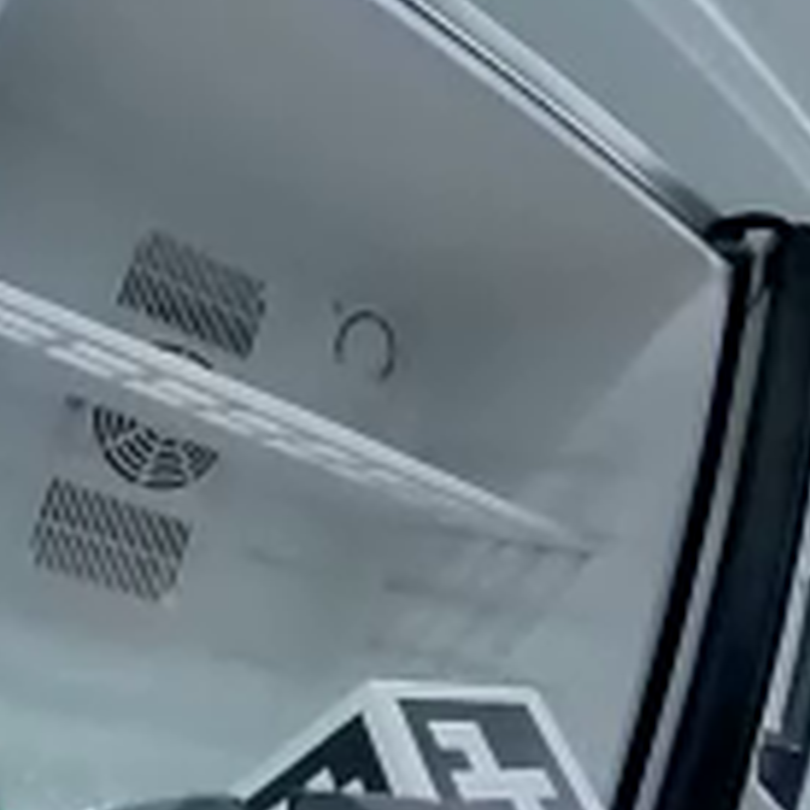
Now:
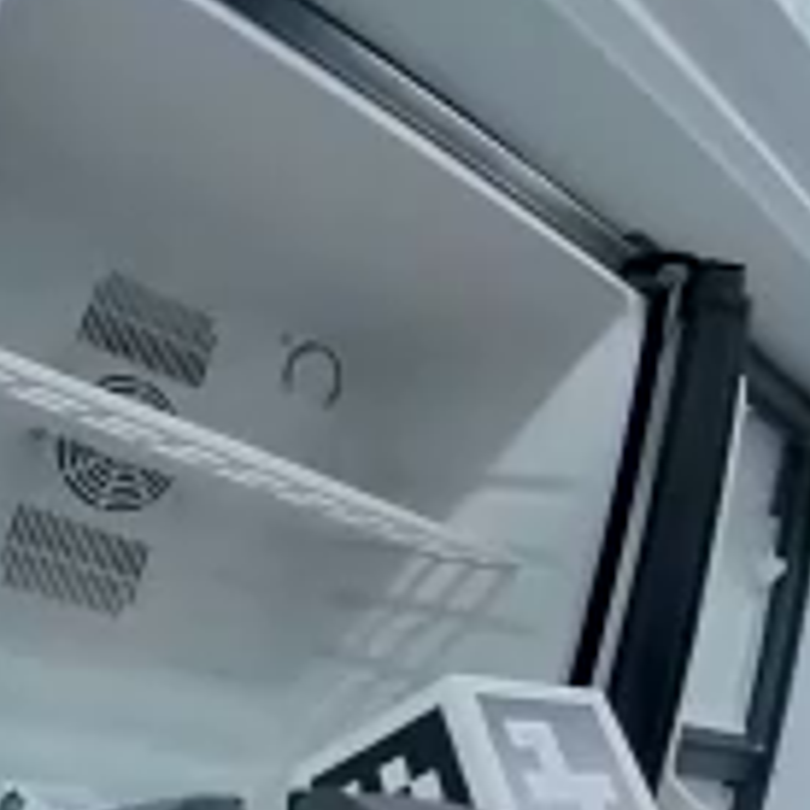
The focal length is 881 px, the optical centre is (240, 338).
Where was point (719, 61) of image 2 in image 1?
[769, 38]
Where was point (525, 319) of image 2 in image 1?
[599, 286]
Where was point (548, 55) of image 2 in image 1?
[597, 27]
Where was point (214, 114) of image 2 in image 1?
[274, 51]
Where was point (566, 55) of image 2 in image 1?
[615, 27]
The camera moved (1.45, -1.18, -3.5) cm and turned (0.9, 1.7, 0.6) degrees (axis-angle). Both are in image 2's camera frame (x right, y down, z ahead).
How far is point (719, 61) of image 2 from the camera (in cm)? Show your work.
In image 1: (769, 38)
Lens distortion: too large to triangulate
Estimated depth ~ 131.8 cm
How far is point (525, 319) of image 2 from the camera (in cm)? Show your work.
In image 1: (599, 286)
Lens distortion: too large to triangulate
Estimated depth ~ 48.9 cm
